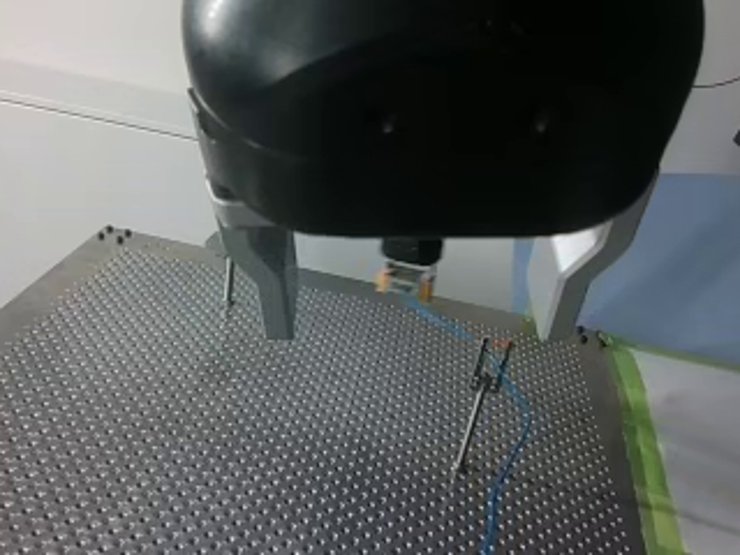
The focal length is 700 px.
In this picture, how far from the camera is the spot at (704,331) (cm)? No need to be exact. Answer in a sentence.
The camera is separated from the spot at (704,331) by 123 cm.
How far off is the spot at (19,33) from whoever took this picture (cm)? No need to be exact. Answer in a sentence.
The range from the camera to the spot at (19,33) is 175 cm.
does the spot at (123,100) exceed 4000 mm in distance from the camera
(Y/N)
N
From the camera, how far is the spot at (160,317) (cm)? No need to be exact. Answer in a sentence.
The spot at (160,317) appears at a camera distance of 93 cm.
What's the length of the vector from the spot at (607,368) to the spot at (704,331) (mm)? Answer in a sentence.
The 3D distance between the spot at (607,368) and the spot at (704,331) comes to 321 mm.
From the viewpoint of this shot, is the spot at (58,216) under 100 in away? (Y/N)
Y
